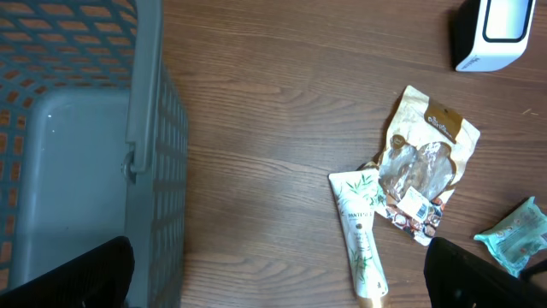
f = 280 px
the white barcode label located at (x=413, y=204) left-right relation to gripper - Right.
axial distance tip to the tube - 287 mm.
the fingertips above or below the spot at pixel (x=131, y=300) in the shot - Above.
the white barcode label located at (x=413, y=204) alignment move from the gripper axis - 219 mm to the right, then 190 mm down.
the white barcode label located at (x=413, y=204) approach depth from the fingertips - 287 mm.
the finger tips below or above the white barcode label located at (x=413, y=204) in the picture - Below.
